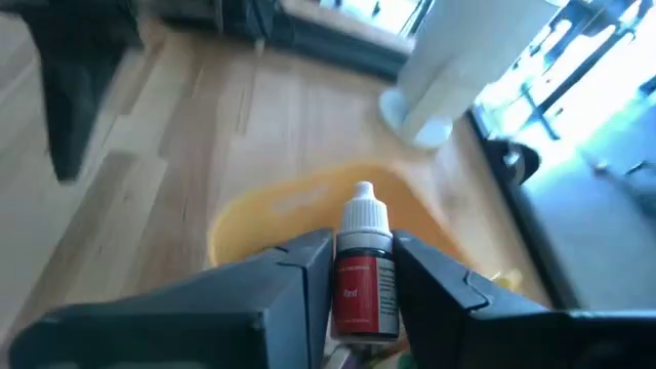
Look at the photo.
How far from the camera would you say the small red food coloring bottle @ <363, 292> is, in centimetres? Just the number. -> 8.8
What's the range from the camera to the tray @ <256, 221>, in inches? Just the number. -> 8.0
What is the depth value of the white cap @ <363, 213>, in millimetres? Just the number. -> 102
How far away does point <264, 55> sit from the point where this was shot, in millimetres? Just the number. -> 409
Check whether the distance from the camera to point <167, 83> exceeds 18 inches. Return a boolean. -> False
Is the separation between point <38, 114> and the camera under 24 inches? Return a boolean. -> True
